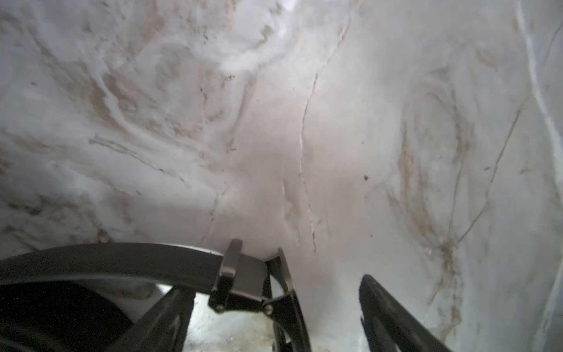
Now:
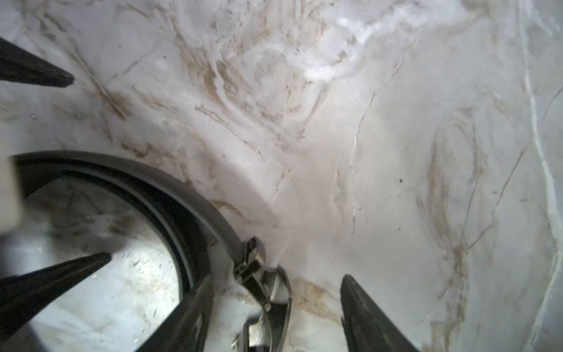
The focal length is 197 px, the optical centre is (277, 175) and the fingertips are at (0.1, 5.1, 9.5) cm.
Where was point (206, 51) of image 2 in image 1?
[86, 64]
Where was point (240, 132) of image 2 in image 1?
[151, 159]
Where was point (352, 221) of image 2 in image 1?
[312, 237]
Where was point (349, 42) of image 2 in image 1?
[273, 12]
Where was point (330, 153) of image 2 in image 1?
[272, 162]
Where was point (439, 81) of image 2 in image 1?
[401, 40]
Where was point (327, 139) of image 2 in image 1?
[264, 145]
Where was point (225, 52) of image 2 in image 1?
[110, 60]
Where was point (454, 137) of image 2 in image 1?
[429, 110]
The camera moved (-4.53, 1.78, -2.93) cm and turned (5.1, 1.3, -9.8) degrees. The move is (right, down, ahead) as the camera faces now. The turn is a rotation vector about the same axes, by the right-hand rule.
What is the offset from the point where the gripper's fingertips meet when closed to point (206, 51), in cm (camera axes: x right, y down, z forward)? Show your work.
Same point in image 1: (86, 64)
Lens distortion: small
With the camera's turn undone = (86, 64) rotated by (-5.1, -1.3, 9.8) degrees = (107, 54)
Parallax in x = 107 - 206 = -99 px
Pixels from centre = 107 - 277 = -170 px
Depth = (focal length · move right - pixels from centre · move ahead) / parallax = (197 · (-4.53) - (-170) · (-2.93)) / (-99) = (-892.41 - 498.1) / (-99) = -1390.51 / (-99) = 14.0 cm
Right of the camera ≈ -5.0 cm
Down from the camera ≈ -8.2 cm
From the fingertips = (right, down, depth) - fingertips = (-5.0, -8.2, 14.0) - (0.1, 5.1, 9.5) = (-5.1, -13.3, 4.5) cm
Between the fingers? no
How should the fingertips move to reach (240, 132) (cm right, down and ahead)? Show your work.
Same point in image 1: (151, 159)
Lens distortion: small
With the camera's turn undone = (151, 159) rotated by (-5.1, -1.3, 9.8) degrees = (149, 155)
Parallax in x = 149 - 240 = -91 px
Pixels from centre = 149 - 277 = -128 px
Depth = (focal length · move right - pixels from centre · move ahead) / parallax = (197 · (-4.53) - (-128) · (-2.93)) / (-91) = (-892.41 - 375.04) / (-91) = -1267.45 / (-91) = 13.9 cm
Right of the camera ≈ -2.6 cm
Down from the camera ≈ -2.8 cm
From the fingertips = (right, down, depth) - fingertips = (-2.6, -2.8, 13.9) - (0.1, 5.1, 9.5) = (-2.7, -7.9, 4.4) cm
Between the fingers? no
